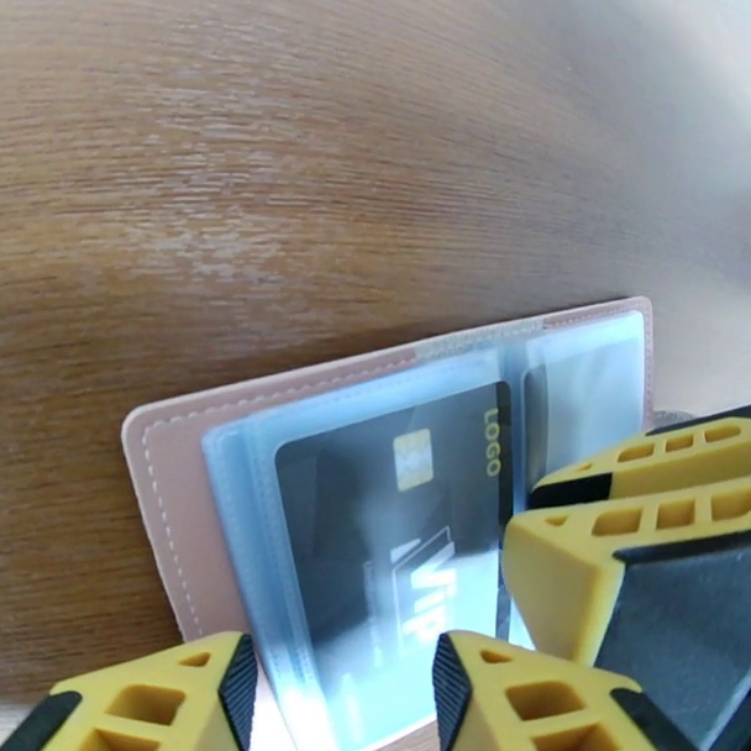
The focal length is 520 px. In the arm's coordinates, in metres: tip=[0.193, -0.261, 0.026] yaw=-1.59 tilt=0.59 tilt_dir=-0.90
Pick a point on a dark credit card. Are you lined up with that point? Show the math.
Dark credit card: pixel (400, 519)
Spot straight below the gripper: (333, 616)
Gap right in the image ≈ 0.016 m
Gap up in the image ≈ 0.020 m
Image right, in the arm's axes = (cos(yaw), sin(yaw)) = (cos(-1.59), sin(-1.59)) = (-0.019, -1.000)
Image up, in the arm's axes = (-sin(yaw), cos(yaw)) = (1.000, -0.019)
Move = gap right * image right + gap up * image up = 0.016 * (-0.019, -1.000) + 0.020 * (1.000, -0.019) = (0.020, -0.016) m
Goal = tip + move = (0.193, -0.261) + (0.020, -0.016) = (0.213, -0.277) m
Distance to move = sqrt(0.020^2 + (-0.016)^2) = 0.026 m
Lined up (within 0.02 m)? 0.026 >= 0.02, so no
